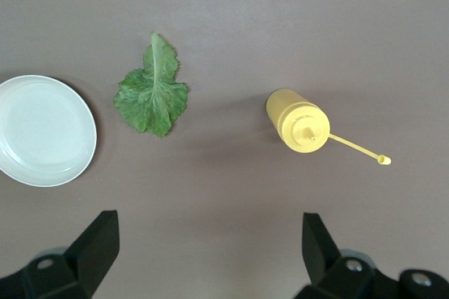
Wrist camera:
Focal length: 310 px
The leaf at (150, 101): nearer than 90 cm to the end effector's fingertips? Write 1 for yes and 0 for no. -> 1
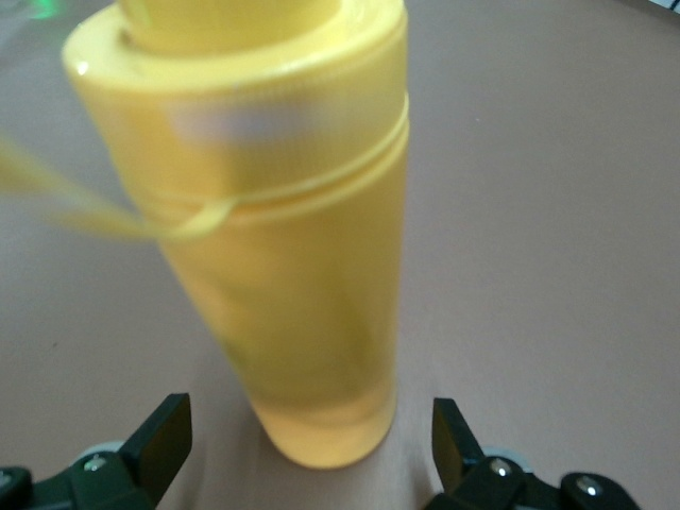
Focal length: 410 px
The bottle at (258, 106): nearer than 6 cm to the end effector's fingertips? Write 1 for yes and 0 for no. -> 0
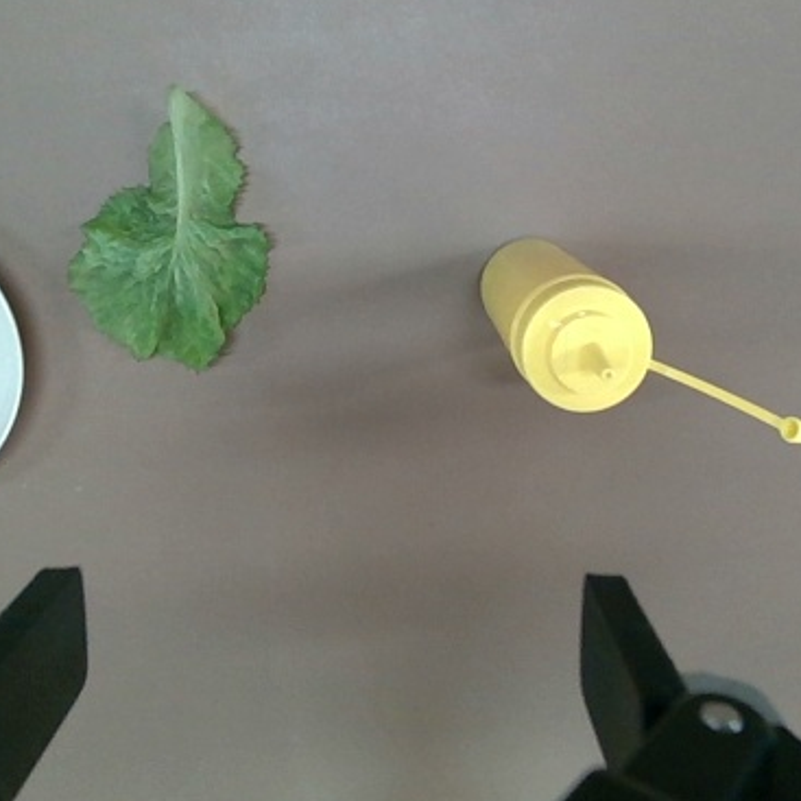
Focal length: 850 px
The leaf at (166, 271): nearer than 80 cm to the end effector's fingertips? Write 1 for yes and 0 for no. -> 1
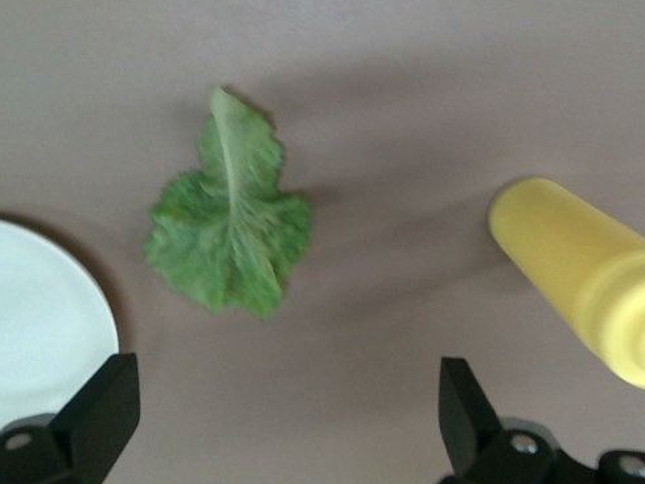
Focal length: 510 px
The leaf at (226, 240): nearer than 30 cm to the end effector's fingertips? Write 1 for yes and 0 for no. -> 1
